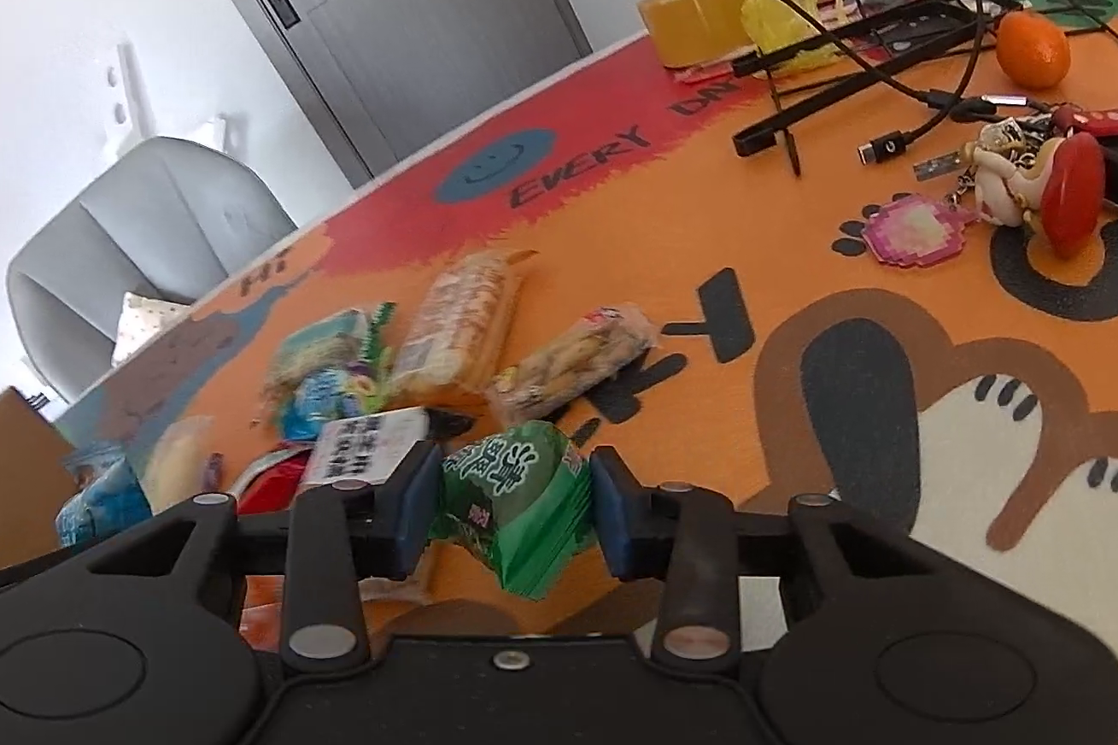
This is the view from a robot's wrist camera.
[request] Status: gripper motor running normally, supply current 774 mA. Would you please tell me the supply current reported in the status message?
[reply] 774 mA
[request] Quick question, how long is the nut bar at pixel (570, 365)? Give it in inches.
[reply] Approximately 2.6 inches.
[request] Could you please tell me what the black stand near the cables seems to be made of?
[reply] It looks like metal.
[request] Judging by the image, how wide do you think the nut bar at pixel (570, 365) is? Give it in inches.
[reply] Approximately 0.9 inches.
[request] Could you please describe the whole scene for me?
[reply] A black gripper is holding a green wrapped packet above a table with a colourful cartoon-patterned cover. Several other packaged snacks lie nearby, with cables, a black stand, keychain charms and a small orange fruit to the right. A grey chair and a grey door can be seen in the background.
